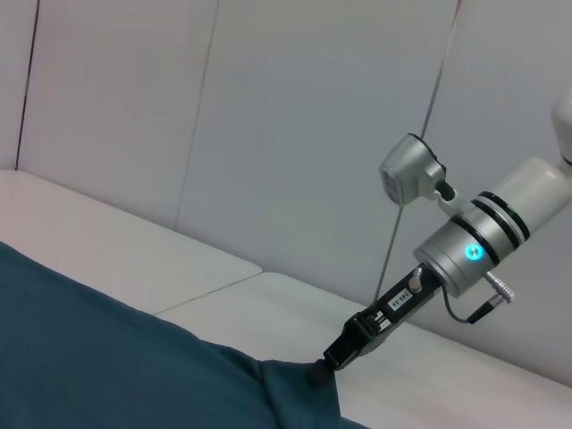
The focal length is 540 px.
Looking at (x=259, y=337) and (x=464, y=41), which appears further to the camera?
(x=464, y=41)

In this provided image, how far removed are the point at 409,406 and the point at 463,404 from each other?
7.5 centimetres

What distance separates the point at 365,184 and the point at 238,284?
243 mm

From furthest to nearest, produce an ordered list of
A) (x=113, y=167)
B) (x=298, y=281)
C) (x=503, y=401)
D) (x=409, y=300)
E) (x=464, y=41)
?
(x=113, y=167) → (x=298, y=281) → (x=464, y=41) → (x=503, y=401) → (x=409, y=300)

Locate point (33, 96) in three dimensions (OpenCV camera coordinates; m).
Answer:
(-0.482, -0.238, 1.074)

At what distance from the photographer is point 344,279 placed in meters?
0.85

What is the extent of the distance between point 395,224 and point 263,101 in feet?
0.95

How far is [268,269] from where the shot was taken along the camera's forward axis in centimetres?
90.3

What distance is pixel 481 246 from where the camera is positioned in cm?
48.1

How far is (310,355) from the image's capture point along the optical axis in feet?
2.04

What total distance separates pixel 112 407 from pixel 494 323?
0.54 m

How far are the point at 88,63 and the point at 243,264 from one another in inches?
19.25

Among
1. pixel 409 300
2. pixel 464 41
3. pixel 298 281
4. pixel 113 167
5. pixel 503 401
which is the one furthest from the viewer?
pixel 113 167

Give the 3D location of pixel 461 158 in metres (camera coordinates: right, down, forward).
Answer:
(0.252, -0.082, 0.762)

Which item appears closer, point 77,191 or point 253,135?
point 253,135

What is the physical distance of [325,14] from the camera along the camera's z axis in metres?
0.82

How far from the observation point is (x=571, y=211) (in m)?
0.71

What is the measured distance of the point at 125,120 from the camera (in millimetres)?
1000

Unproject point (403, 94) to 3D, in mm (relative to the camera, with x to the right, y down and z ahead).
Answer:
(177, -178, 786)

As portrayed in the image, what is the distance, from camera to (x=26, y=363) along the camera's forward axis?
0.47 metres

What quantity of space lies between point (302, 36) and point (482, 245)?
0.49 metres

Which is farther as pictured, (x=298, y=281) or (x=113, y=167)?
(x=113, y=167)

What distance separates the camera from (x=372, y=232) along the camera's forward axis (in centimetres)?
82.6
